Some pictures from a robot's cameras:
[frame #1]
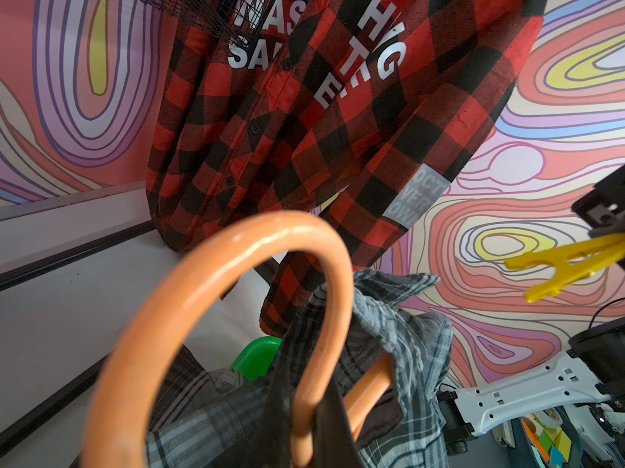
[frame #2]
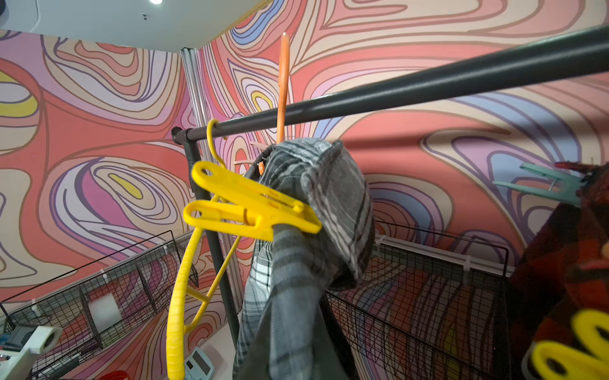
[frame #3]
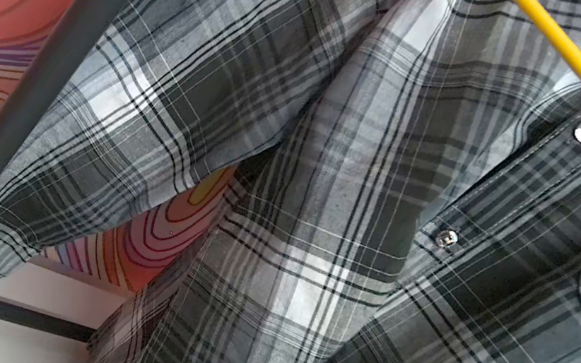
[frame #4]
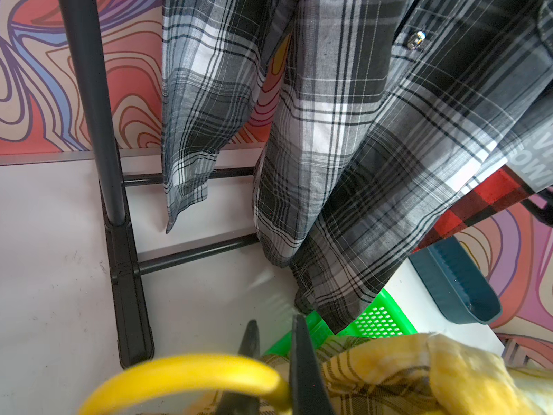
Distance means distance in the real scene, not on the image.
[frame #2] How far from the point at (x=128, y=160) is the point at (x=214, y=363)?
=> 66.5 cm.
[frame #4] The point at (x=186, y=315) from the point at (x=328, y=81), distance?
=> 34.7 cm.
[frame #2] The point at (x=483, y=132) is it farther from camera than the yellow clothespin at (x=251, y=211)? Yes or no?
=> Yes.
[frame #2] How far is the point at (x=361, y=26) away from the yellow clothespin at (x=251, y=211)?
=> 44.0 cm.
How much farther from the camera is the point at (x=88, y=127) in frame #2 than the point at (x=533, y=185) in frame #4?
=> 26.1 cm.
